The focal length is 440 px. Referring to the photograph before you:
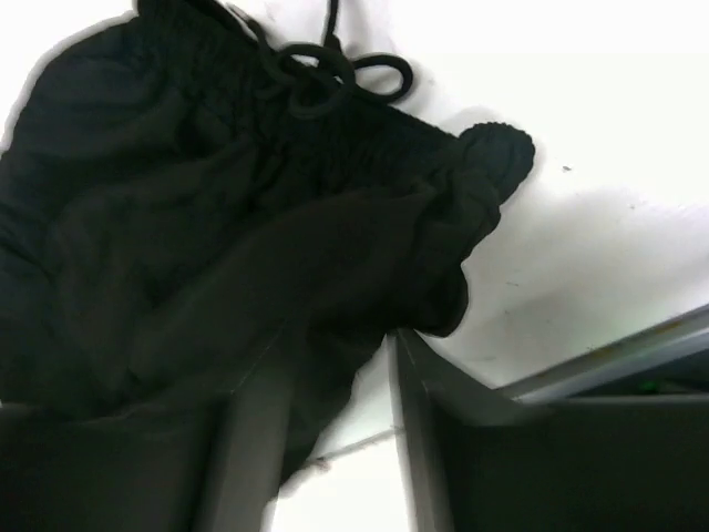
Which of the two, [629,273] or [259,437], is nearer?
[259,437]

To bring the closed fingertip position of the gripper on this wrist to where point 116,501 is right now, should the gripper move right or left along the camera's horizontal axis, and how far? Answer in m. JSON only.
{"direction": "left", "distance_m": 0.021}

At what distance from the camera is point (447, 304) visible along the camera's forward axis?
188 millimetres

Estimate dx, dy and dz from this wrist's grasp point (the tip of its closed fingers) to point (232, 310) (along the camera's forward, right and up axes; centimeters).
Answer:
(7.2, -5.8, -0.2)

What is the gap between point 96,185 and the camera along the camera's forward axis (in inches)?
10.86

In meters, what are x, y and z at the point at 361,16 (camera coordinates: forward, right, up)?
(0.204, 0.002, 0.119)

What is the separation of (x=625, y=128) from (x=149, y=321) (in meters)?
0.270

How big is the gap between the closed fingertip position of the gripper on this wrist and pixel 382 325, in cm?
4.4

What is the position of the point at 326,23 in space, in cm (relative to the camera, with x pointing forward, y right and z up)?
(20.8, -1.5, 11.7)

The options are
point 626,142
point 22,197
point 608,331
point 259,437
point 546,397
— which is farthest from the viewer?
point 22,197

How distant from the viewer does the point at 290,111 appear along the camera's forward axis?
0.702ft

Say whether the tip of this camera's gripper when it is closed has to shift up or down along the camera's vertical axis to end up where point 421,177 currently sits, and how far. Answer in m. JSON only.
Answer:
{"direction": "up", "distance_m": 0.059}

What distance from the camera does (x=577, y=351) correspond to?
0.227 metres

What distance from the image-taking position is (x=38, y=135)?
280mm

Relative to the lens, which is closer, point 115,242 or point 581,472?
point 581,472

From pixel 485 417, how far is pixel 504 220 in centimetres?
16.6

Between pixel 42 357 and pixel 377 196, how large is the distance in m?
0.285

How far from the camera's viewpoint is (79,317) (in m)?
0.297

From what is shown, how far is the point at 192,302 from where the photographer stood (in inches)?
9.38

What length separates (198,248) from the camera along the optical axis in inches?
10.26

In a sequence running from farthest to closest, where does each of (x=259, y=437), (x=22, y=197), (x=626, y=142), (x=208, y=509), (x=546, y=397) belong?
(x=22, y=197) → (x=546, y=397) → (x=626, y=142) → (x=259, y=437) → (x=208, y=509)

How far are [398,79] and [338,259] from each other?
0.093 metres

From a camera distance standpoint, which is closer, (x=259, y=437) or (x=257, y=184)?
(x=259, y=437)

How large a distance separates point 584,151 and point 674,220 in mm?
47

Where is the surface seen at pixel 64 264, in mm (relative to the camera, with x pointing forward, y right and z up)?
(298, -201, 3)

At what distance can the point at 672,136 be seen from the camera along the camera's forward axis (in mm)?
172
